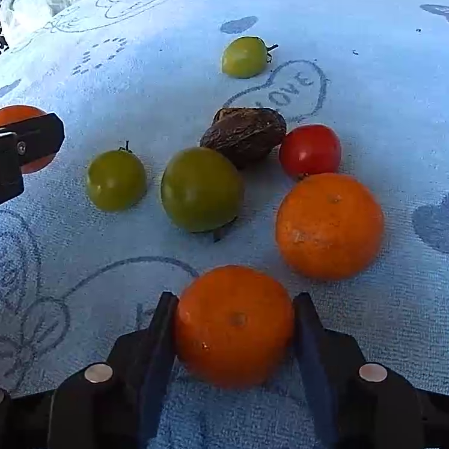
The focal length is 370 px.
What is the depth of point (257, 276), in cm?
11.1
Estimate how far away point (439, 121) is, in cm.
18.2
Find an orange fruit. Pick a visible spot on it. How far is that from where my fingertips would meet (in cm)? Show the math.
Where the fingertips would meet: pixel (235, 314), depth ≈ 12.9 cm
Orange fruit: pixel (235, 315), depth ≈ 10.0 cm
Ahead = object depth - fingertip depth = 10.0 - 12.9 = -2.9 cm
Right of the fingertips ≈ 0.0 cm
Down from the fingertips ≈ -0.8 cm
Straight-line distance = √(ahead² + right² + down²) = √((-2.9)² + 0.0² + (-0.8)²) = 3.0 cm
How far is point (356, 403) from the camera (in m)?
0.069
